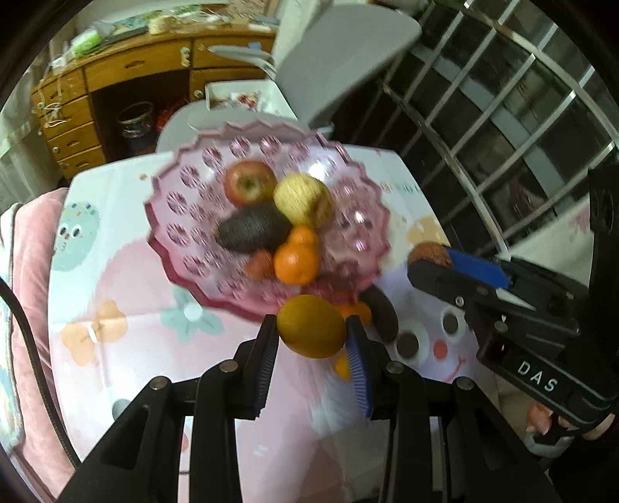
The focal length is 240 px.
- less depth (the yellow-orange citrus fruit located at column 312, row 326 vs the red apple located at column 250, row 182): the yellow-orange citrus fruit
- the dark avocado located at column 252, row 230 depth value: 240 mm
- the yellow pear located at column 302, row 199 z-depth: 253 mm
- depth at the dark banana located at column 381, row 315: 272 mm
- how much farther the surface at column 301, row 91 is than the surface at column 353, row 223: 250 mm
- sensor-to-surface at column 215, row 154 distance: 278 mm
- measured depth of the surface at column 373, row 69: 345 mm
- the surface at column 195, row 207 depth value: 258 mm
